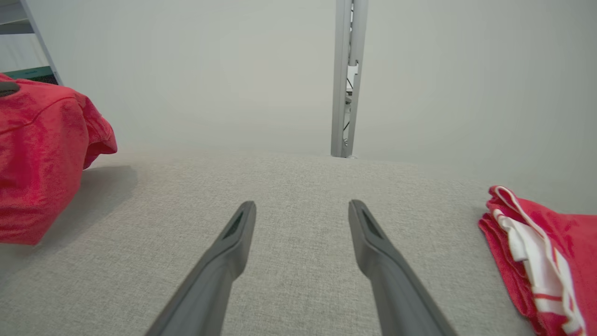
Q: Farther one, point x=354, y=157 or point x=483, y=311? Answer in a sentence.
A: It's point x=354, y=157.
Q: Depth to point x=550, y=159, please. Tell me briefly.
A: Looks like 59.0 centimetres.
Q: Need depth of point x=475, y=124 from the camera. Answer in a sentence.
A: I'd say 59.9 centimetres.
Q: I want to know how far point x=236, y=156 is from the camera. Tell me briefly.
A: Estimated at 43.2 centimetres.
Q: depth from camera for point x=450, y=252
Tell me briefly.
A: 21.3 centimetres from the camera.
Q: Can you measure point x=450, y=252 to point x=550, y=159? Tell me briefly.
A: Looks like 66.7 centimetres.
